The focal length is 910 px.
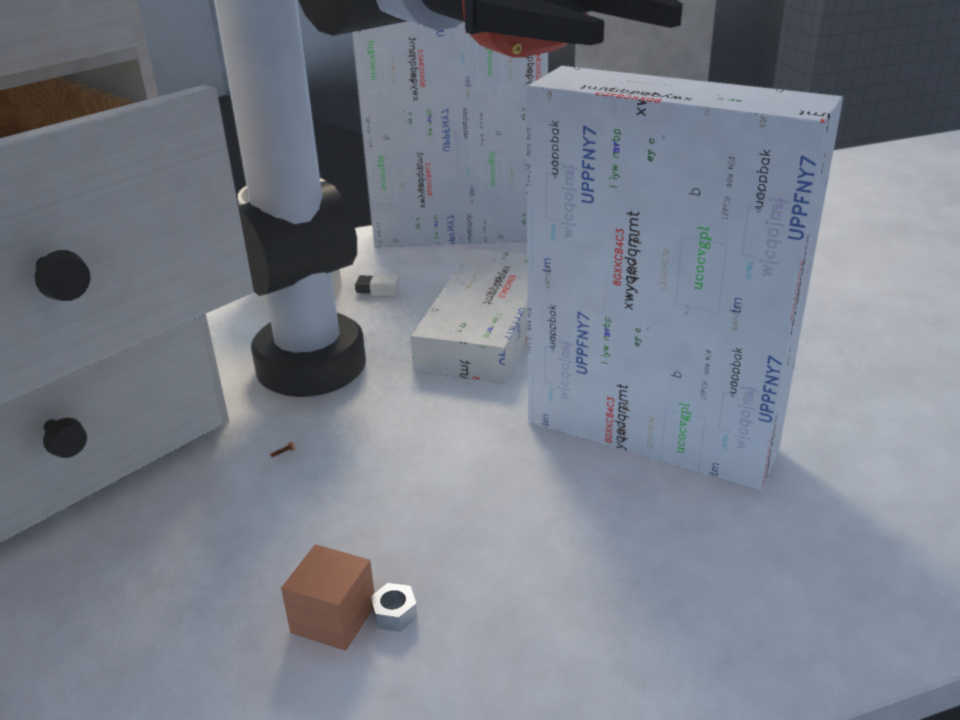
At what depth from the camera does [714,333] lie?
62.2 cm

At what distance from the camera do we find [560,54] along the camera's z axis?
3.17m

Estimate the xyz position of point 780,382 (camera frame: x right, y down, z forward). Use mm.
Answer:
(204, 15, 619)

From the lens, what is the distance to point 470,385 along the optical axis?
0.80 m

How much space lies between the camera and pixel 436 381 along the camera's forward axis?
2.636 ft

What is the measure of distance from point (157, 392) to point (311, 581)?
222mm

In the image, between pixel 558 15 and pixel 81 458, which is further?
pixel 81 458

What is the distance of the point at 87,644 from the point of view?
566 mm

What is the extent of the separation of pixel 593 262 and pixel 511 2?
0.27 metres

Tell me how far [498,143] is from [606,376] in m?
0.39

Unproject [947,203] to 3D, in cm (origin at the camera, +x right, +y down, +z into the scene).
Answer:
(56.1, -18.8, 109.6)

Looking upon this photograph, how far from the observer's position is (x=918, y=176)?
1.17 metres

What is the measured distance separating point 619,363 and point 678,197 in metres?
0.14

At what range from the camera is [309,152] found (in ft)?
2.32

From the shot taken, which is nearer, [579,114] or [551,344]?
[579,114]

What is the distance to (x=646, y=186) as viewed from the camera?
59.4 cm

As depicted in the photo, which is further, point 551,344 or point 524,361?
point 524,361
